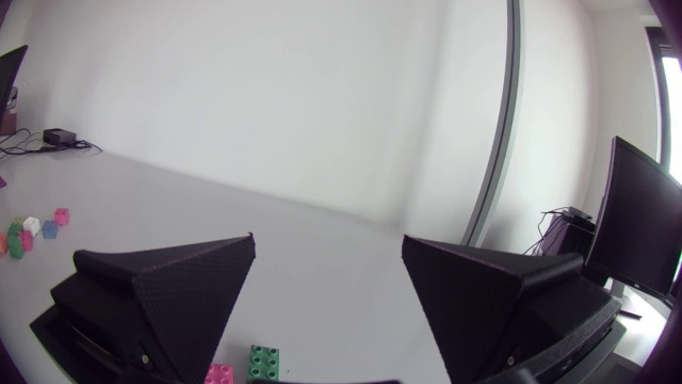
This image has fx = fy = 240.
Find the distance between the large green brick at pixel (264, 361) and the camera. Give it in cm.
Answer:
18.9 cm.
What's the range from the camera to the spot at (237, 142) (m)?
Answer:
0.747 m.
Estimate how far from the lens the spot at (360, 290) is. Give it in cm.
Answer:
39.3 cm.
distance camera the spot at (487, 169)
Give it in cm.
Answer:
62.2 cm.
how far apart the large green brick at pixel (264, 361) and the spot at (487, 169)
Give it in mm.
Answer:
721 mm.
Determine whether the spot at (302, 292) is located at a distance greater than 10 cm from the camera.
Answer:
Yep.
